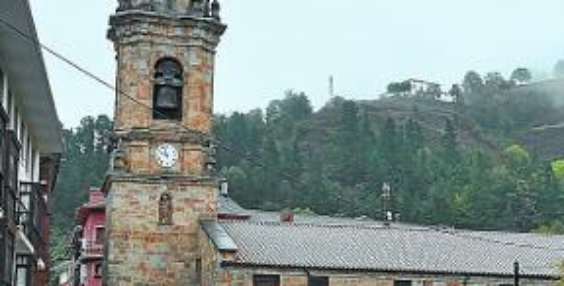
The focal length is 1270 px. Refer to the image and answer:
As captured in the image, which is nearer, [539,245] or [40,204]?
[40,204]

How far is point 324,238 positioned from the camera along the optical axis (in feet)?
181

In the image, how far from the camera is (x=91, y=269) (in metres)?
78.6

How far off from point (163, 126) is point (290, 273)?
786 cm

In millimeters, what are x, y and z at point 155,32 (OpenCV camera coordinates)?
(-5024, -4405, 51090)

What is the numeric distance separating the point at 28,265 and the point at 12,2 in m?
13.0

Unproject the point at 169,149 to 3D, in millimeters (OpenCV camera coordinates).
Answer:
(-4553, 283, 51748)

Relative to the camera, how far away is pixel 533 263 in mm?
55912

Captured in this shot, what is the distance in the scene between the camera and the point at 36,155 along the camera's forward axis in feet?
141

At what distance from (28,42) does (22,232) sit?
25.7 feet

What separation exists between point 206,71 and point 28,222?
1764cm

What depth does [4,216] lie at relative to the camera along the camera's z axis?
89.0 ft

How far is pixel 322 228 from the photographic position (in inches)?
2213

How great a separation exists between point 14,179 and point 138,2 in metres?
22.1

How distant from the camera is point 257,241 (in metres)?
53.7

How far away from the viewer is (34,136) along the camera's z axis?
4077cm

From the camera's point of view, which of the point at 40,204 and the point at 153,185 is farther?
the point at 153,185

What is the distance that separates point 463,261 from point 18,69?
2818 cm

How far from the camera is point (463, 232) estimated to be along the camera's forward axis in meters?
58.3

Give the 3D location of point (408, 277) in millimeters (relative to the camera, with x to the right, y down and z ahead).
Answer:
(5261, 5589, 52612)
